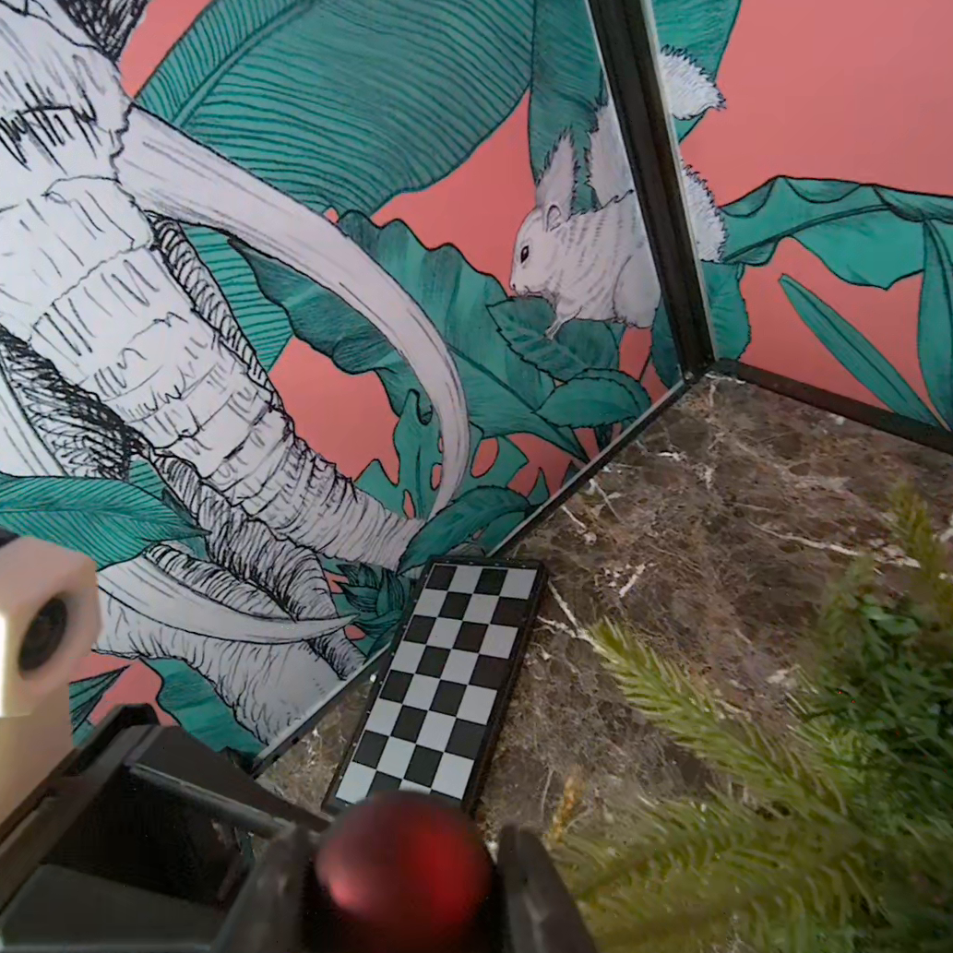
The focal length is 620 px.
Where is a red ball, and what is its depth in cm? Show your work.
Location: (404, 868)
Edges: (318, 882), (494, 875)
Size in pixels = √((494 − 318)² + (882 − 875)²) = 176 px
True size ≈ 2.4 cm
Depth = focal length × true size / size in pixels = 620 × 2.4 / 176 = 8.5 cm
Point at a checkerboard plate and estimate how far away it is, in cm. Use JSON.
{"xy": [422, 745], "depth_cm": 57.3}
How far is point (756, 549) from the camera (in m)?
0.554
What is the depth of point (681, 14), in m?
0.517
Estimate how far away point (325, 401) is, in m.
0.595
